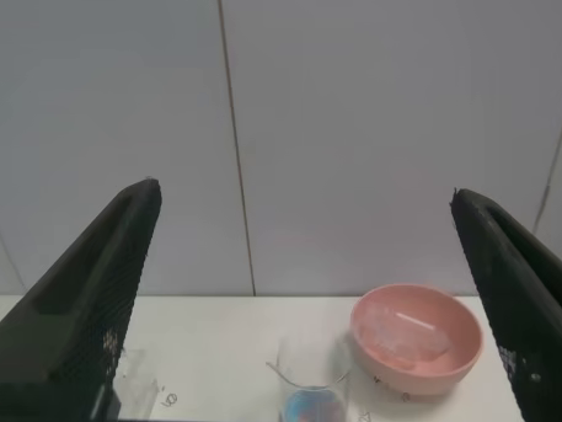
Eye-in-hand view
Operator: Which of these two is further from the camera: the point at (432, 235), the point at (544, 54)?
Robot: point at (432, 235)
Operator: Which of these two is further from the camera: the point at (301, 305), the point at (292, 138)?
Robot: point at (301, 305)
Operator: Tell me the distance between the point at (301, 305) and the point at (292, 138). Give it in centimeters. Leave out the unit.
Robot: 26.4
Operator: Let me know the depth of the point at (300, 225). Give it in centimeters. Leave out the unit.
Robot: 57.7
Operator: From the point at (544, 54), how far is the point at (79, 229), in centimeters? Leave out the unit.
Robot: 65.4
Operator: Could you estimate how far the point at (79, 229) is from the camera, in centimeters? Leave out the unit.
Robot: 60.5
